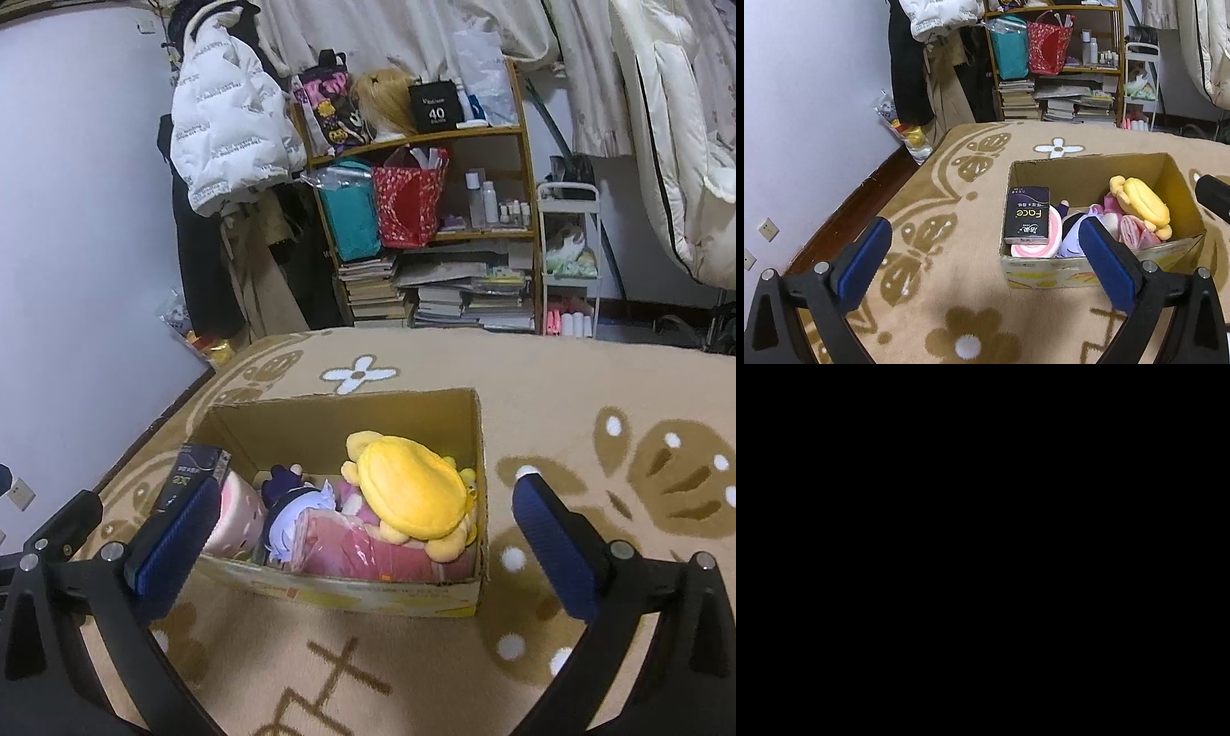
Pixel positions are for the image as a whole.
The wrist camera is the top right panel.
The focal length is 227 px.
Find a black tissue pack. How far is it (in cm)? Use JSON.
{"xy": [1027, 215], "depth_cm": 23.0}
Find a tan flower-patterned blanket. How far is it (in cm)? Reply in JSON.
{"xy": [952, 299], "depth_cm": 26.4}
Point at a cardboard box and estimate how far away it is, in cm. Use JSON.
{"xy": [1168, 244], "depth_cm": 16.0}
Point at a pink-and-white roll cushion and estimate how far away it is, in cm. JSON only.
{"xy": [1036, 250], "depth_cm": 21.9}
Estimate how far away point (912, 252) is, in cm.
34.5
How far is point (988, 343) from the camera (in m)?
0.205
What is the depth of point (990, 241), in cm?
33.7
